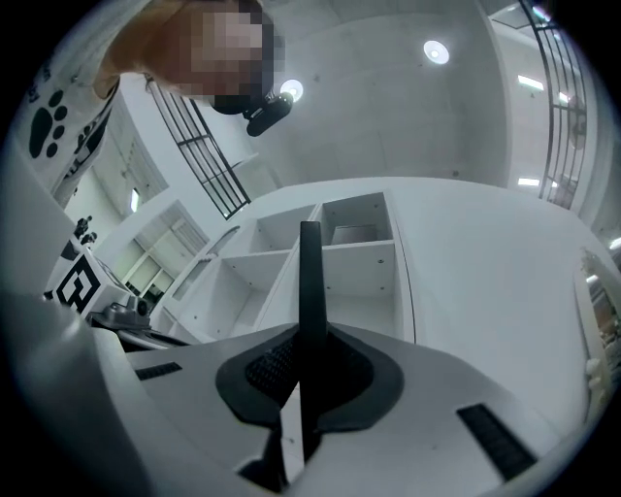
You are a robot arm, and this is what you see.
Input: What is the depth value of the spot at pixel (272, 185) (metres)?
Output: 3.784 m
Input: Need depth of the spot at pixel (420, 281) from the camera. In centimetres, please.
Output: 46.1 cm
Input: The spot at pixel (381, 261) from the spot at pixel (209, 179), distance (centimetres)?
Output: 304.6 cm
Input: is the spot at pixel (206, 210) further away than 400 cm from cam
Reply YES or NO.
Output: NO
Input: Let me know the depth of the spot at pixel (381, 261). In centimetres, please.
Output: 35.7 cm
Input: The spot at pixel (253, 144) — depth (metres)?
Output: 3.063 m
